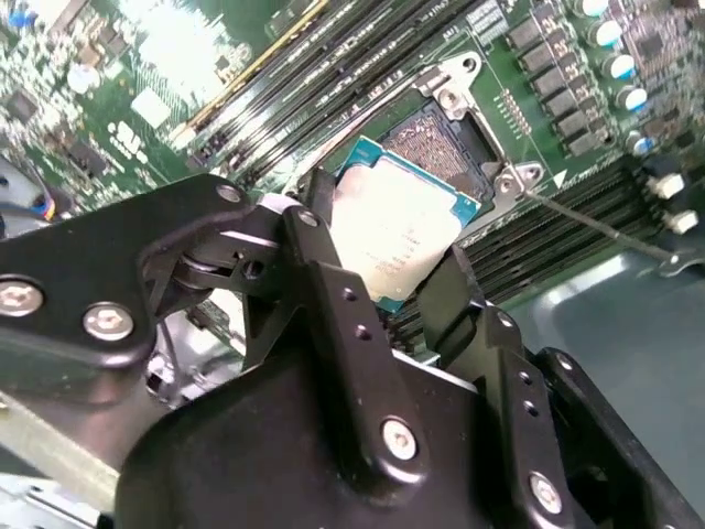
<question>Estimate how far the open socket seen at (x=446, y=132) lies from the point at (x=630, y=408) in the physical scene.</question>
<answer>12.8 cm.</answer>
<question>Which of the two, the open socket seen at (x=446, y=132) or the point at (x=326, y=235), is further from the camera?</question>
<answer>The open socket seen at (x=446, y=132).</answer>
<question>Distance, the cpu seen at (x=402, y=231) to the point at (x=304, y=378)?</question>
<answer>8.1 cm.</answer>
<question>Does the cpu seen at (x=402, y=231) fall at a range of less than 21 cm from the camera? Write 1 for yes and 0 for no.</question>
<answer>1</answer>
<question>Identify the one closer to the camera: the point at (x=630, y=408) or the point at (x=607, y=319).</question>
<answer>The point at (x=630, y=408).</answer>
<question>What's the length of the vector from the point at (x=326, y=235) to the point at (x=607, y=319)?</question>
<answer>15.5 cm.</answer>
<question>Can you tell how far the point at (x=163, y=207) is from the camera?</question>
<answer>8.8 cm.</answer>
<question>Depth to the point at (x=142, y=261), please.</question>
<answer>7.4 cm.</answer>
